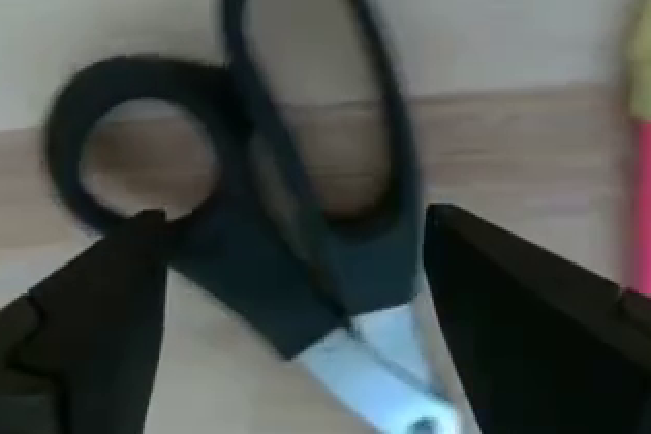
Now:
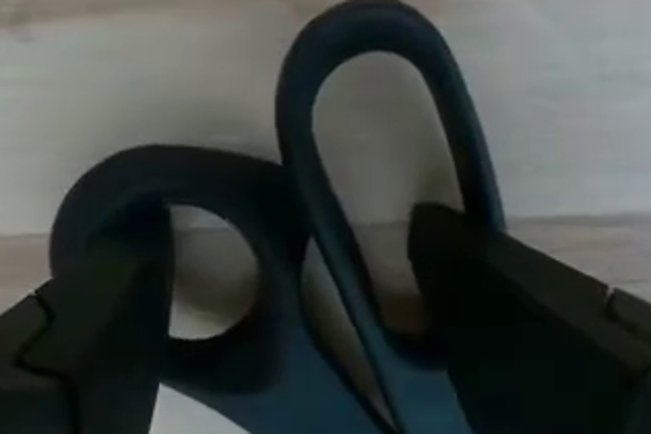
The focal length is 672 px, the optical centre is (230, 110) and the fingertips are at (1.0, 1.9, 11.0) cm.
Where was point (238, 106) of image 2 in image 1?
[144, 9]
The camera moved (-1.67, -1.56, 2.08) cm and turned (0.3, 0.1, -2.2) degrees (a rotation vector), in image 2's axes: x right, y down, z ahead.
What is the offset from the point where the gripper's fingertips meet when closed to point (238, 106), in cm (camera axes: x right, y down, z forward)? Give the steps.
Match in image 1: (144, 9)
Lens distortion: small
With the camera's turn undone = (144, 9) rotated by (-0.3, -0.1, 2.2) degrees = (147, 9)
Disparity in y = 9 - 106 = -97 px
Pixels from centre = 9 - 110 = -101 px
Depth = (focal length * move down - pixels from centre * move ahead) / disparity = (672 * (-1.56) - (-101) * 2.08) / (-97) = (-1048.32 - (-210.08)) / (-97) = -838.24 / (-97) = 8.6 cm
Right of the camera = (x - centre x) * depth / focal length = (238 - 230) * 8.6 / 672 = 0.1 cm
Down from the camera = (y - centre y) * depth / focal length = (106 - 110) * 8.6 / 672 = -0.1 cm
From the fingertips = (right, down, depth) - fingertips = (0.1, -0.1, 8.6) - (1.0, 1.9, 11.0) = (-0.9, -2.0, -2.4) cm
Between the fingers? no
